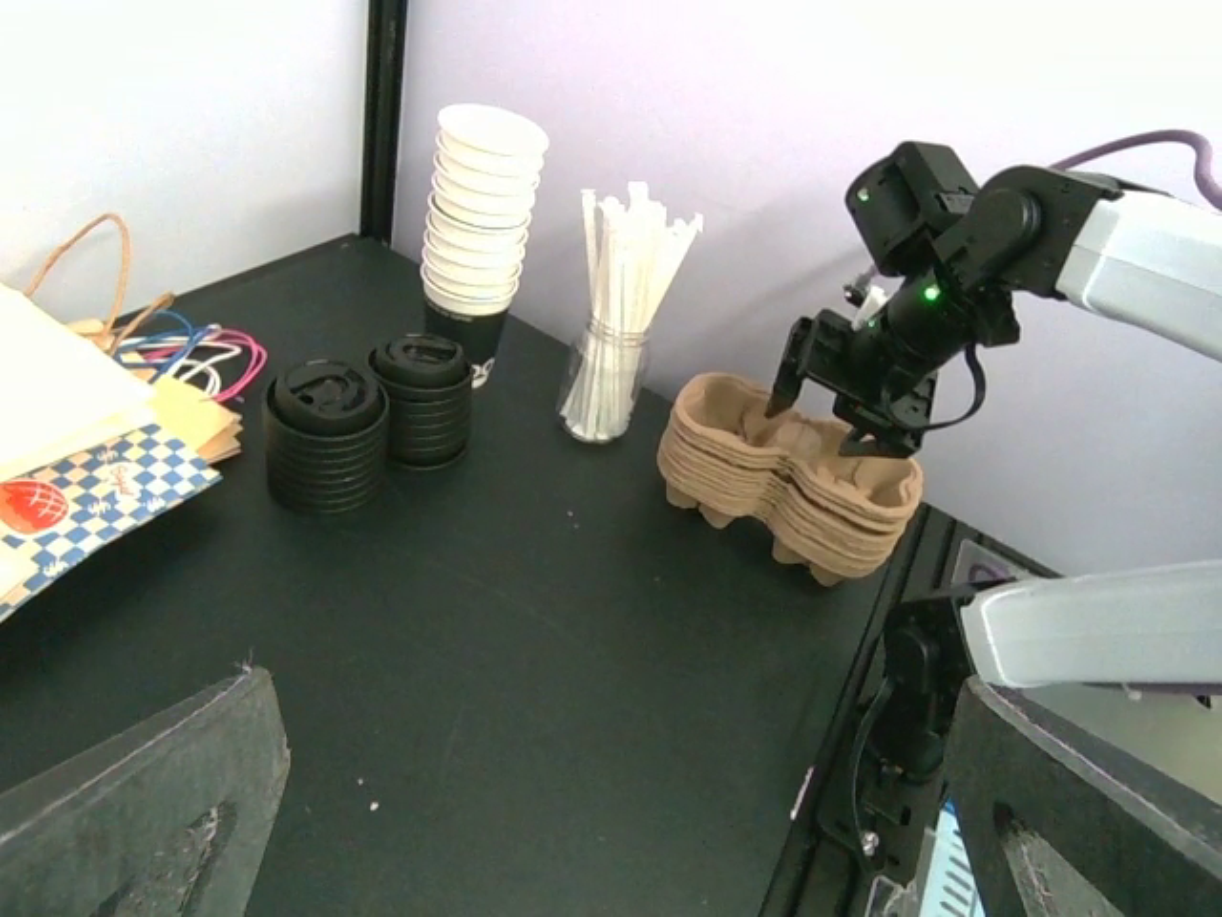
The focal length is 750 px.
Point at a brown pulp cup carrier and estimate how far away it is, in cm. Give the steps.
Location: (732, 463)
Endpoints: (670, 420), (898, 537)
Size in the image = sqrt((898 - 670)^2 + (537 - 420)^2) = 256 px
Real size ≈ 20.5 cm
Distance from the camera = focal length * real size / size in the image = 750 * 20.5 / 256 = 60.1 cm
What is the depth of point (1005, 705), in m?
0.083
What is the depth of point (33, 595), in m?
0.437
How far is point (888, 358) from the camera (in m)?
0.487
